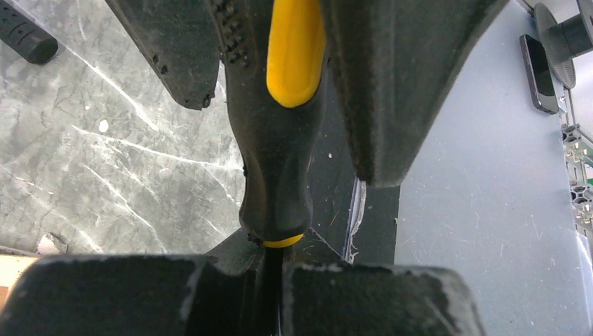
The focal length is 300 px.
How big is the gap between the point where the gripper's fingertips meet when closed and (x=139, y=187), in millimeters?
110

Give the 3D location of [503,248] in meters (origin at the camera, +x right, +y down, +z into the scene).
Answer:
(0.261, 0.099, 0.374)

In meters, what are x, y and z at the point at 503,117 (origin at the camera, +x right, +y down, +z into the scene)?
(0.322, -0.081, 0.463)

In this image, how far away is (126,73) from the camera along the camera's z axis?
0.702 feet

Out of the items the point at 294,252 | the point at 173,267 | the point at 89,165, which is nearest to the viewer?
the point at 173,267

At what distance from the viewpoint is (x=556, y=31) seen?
0.641 m

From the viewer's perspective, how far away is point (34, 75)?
18.7 centimetres

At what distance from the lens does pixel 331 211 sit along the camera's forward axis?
265mm

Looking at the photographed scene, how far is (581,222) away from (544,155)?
129 millimetres

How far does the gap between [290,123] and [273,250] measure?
4.0 cm

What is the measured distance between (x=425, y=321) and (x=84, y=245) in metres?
0.204

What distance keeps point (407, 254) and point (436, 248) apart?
0.150 ft

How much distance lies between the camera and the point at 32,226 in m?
0.168

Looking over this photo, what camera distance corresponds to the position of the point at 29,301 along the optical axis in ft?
0.104

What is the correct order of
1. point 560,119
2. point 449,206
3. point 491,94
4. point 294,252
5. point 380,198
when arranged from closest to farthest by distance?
point 294,252
point 380,198
point 449,206
point 491,94
point 560,119

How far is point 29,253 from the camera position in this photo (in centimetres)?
16.5

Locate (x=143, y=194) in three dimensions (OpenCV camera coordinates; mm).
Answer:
(-101, 17, 199)

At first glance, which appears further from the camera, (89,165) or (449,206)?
(449,206)

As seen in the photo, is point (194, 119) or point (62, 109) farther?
point (194, 119)

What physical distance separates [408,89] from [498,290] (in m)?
0.406

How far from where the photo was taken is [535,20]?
0.631 meters

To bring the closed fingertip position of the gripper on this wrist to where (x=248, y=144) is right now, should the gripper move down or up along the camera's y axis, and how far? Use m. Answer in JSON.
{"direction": "up", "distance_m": 0.023}

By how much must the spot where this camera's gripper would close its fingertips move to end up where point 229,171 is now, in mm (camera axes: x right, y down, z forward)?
(-44, -16, 83)

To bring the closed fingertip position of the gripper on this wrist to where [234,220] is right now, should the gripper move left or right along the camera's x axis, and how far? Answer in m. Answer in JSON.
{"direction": "left", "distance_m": 0.039}

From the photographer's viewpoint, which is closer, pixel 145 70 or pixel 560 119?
pixel 145 70

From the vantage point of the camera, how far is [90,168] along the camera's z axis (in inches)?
7.42

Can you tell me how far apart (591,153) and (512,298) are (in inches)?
16.18
